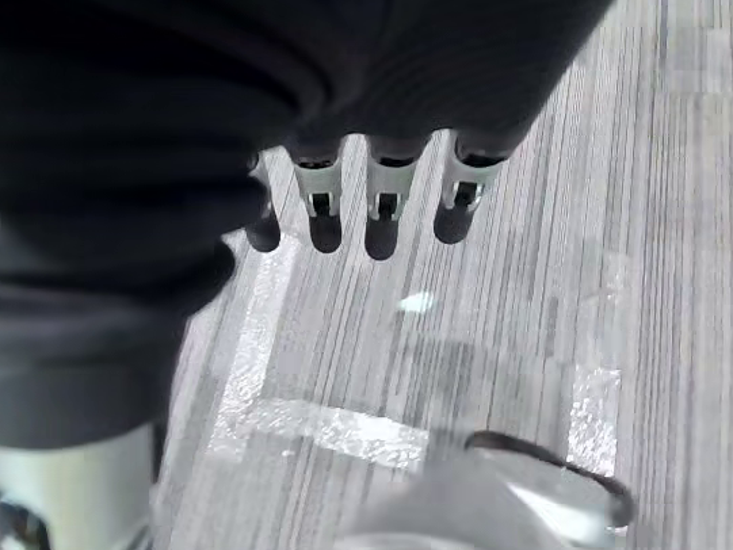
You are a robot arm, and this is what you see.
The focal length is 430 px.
**How far away does the surface at [722, 99] sit from the point where this was shot? In mm, please. No need to be exact.**
approx. 653 mm

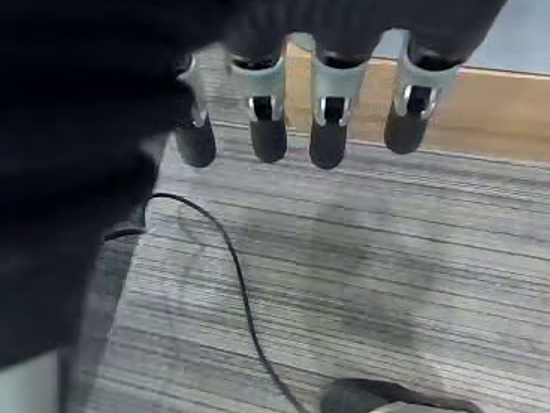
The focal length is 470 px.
**How far away does the surface at [274, 243] sit from the point where this was shot? In mm, please. No need to be exact.**
approx. 602 mm

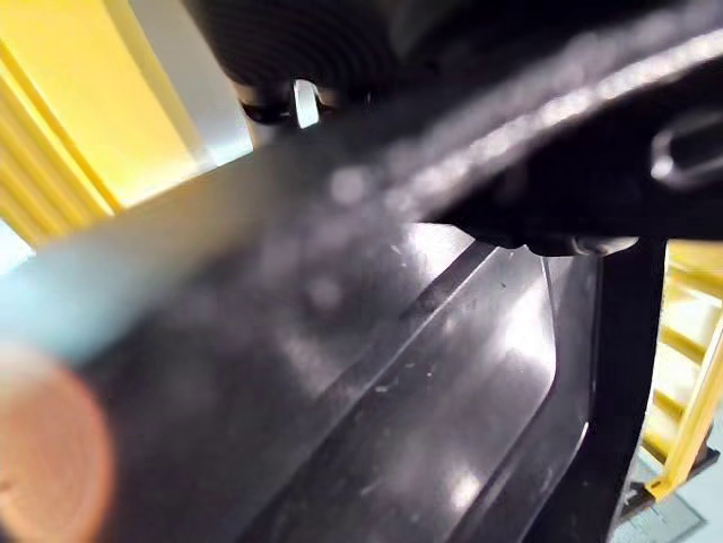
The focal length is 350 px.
**How far away does the surface at [268, 471] sit from the point where this was shot? In mm, please. No need to be exact.**
approx. 78 mm

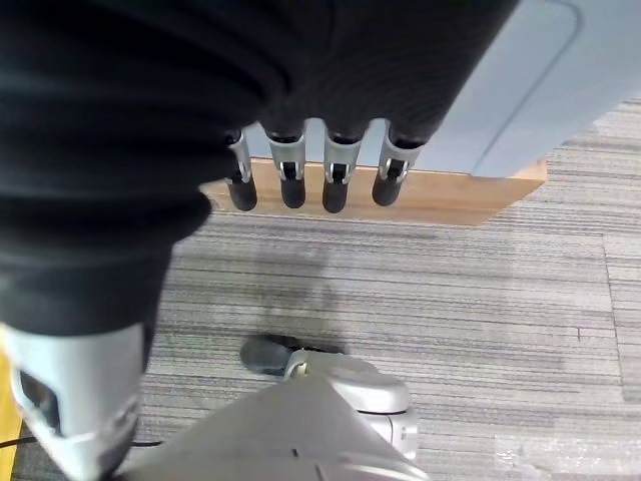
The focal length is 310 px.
**How far away does the surface at [297, 296] sit from the point where this was shot? In mm, please. No need to be exact.**
approx. 590 mm

